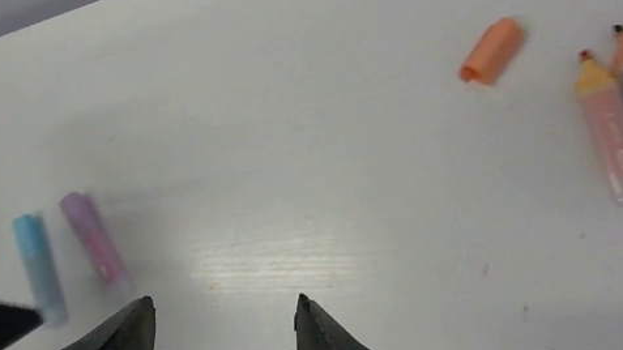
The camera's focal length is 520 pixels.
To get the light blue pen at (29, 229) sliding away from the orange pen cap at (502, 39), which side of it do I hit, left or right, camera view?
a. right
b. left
a
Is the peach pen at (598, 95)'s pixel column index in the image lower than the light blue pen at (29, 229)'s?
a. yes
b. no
b
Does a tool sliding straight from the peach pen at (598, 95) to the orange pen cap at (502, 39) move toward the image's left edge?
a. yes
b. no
a
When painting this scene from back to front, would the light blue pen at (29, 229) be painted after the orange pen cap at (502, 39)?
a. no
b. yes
a
